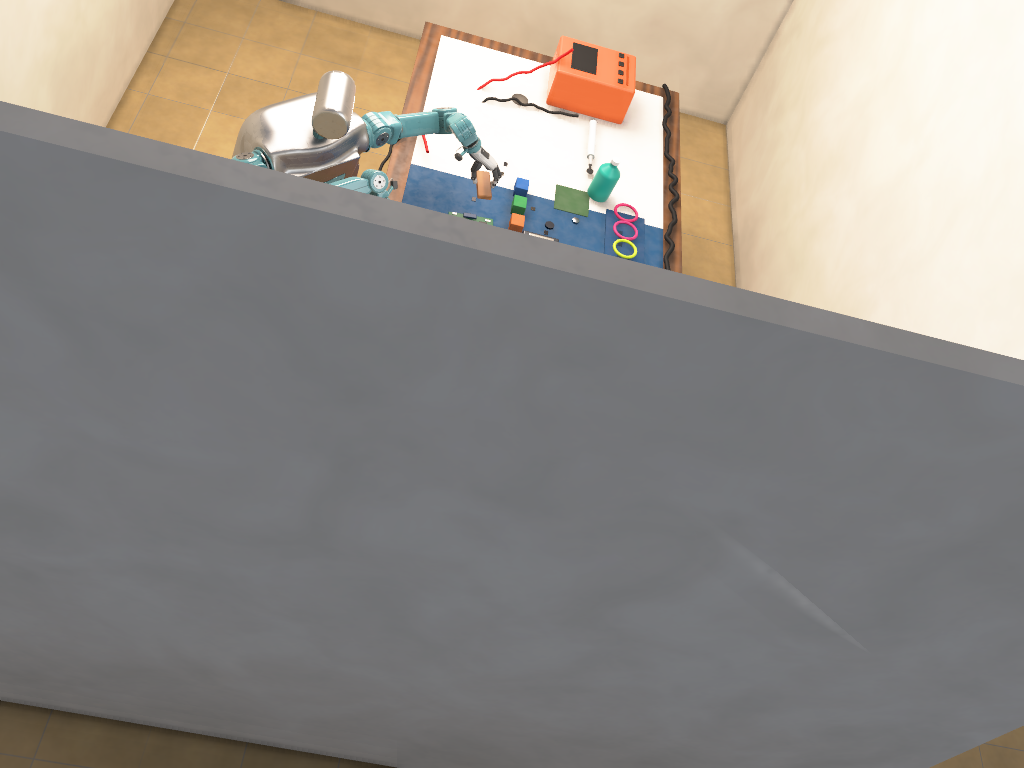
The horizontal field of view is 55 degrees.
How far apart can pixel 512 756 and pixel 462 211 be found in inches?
75.05

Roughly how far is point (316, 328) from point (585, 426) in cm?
44.8

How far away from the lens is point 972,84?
3.18 meters

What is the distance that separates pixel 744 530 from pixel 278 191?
1.03 metres

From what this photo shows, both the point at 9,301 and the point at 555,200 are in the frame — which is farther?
the point at 555,200

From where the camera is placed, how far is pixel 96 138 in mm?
1210

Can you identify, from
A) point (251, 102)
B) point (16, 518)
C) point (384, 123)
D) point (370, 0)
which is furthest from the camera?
point (370, 0)

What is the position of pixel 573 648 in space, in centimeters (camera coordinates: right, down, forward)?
(14.3, 61.5, 227.1)

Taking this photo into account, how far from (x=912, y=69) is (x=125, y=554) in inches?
124.14

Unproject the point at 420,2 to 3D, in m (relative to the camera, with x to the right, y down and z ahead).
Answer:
(-0.492, -2.050, 5.252)

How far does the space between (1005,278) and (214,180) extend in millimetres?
2363

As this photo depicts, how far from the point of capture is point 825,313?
1.36 meters

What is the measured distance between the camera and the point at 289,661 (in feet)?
8.24

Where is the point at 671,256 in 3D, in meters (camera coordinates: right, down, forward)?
(0.619, -0.495, 3.795)

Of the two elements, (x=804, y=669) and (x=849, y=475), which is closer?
(x=849, y=475)

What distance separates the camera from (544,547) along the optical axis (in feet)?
6.21

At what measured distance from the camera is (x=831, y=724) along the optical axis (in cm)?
250.7

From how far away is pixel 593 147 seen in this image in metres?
4.00

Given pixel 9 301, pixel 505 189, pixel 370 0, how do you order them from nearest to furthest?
1. pixel 9 301
2. pixel 505 189
3. pixel 370 0

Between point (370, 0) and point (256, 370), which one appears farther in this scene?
point (370, 0)

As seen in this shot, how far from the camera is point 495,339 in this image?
140.5 centimetres

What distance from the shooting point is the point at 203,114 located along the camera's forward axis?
4.68 metres

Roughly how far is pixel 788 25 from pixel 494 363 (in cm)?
427.4
